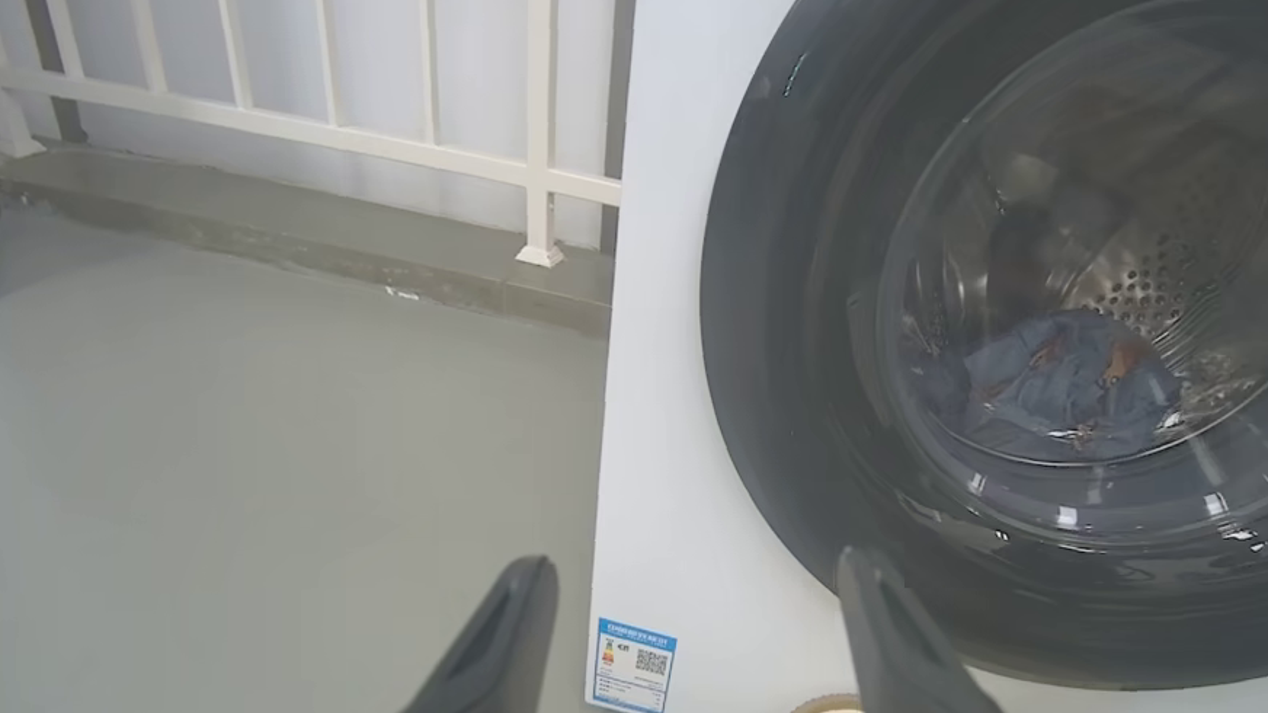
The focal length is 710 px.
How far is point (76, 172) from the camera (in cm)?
120.0
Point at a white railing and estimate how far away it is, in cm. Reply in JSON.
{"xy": [547, 181], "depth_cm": 107.2}
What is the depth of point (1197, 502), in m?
0.430
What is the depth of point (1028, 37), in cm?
30.5
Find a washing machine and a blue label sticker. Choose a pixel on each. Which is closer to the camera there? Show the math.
Washing machine: at (1206, 425), depth ~ 45.5 cm
Blue label sticker: at (637, 651), depth ~ 55.8 cm
Compare the depths: 45.5 < 55.8
Closer: washing machine
